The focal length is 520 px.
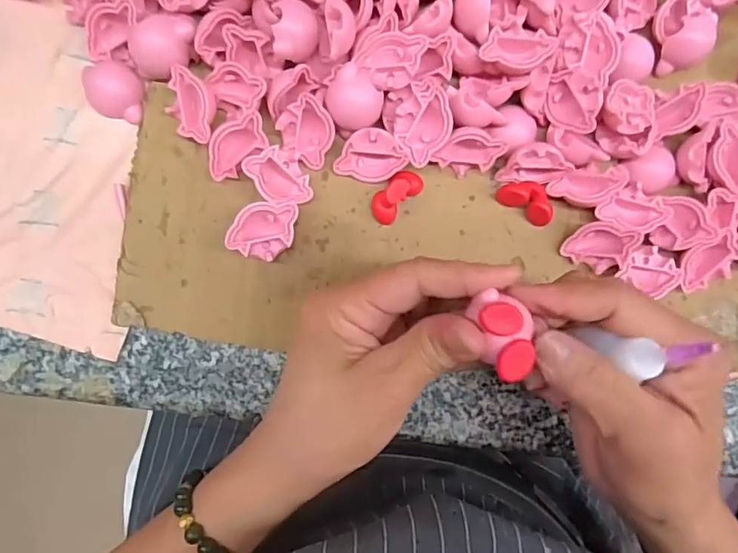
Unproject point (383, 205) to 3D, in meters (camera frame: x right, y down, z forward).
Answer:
(0.007, -0.037, 0.272)

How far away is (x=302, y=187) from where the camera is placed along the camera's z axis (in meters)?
0.266

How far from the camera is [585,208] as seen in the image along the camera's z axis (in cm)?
28.6

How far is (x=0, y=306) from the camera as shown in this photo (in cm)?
25.6

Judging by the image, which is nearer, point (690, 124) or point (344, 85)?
point (344, 85)

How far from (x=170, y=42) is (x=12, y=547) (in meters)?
1.443

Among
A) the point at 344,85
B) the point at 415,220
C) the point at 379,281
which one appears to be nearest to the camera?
the point at 379,281

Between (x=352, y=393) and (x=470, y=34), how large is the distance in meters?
0.193

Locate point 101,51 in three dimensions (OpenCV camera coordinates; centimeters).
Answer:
(-13.8, -11.5, 26.3)

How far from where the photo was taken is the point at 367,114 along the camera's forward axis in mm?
260

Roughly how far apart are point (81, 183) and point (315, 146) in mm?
123

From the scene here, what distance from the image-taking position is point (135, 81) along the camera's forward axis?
0.870ft

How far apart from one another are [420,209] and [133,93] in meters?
0.162

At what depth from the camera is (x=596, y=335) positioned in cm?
22.4

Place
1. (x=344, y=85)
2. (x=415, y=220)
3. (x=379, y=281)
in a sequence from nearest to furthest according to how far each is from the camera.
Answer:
(x=379, y=281) < (x=344, y=85) < (x=415, y=220)

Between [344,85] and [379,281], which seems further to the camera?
[344,85]

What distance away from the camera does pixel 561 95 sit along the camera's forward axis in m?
0.273

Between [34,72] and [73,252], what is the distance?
9.6 centimetres

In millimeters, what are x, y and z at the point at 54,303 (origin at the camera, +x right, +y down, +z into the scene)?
(-161, 14, 260)

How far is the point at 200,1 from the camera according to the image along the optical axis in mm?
253

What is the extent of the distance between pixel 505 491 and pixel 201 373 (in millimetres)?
214

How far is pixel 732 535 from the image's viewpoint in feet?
0.763

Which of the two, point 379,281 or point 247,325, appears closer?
point 379,281
